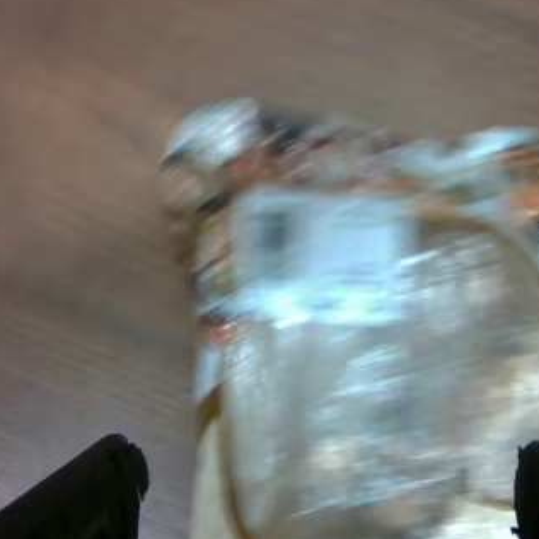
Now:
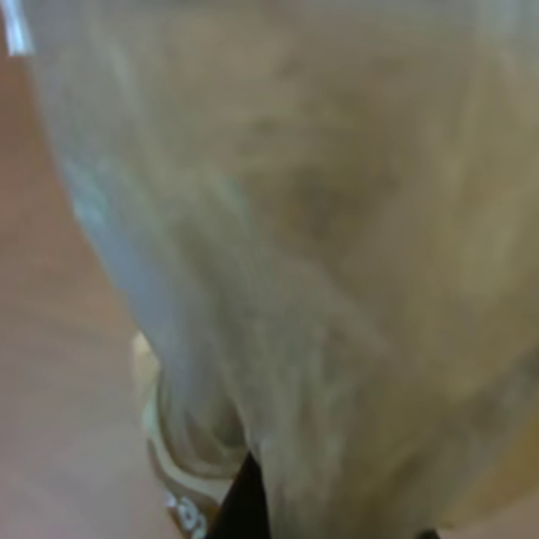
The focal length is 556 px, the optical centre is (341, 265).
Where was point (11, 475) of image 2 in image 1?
[91, 130]
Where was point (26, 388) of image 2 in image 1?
out of view
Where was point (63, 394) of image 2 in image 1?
out of view
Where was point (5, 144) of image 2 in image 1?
out of view
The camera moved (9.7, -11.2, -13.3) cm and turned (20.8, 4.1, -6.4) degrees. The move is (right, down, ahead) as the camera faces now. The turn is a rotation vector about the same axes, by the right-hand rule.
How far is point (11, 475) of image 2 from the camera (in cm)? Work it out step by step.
Same point in image 1: (91, 130)
Lens distortion: small
Without the rotation = (91, 130) rotated by (-20.8, -4.1, 6.4) degrees = (55, 304)
Shift in y = 304 − 475 = -171 px
Pixels from centre = 304 − 265 = 39 px
Depth = (focal length × move down − pixels from centre × move ahead) / shift = (556 × (-11.2) − 39 × (-13.3)) / (-171) = (-6227.2 − (-518.7)) / (-171) = -5708.5 / (-171) = 33.4 cm
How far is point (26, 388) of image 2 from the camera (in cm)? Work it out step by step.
Same point in image 1: out of view, so can't triangulate
Depth by eye ≈ 34.2 cm
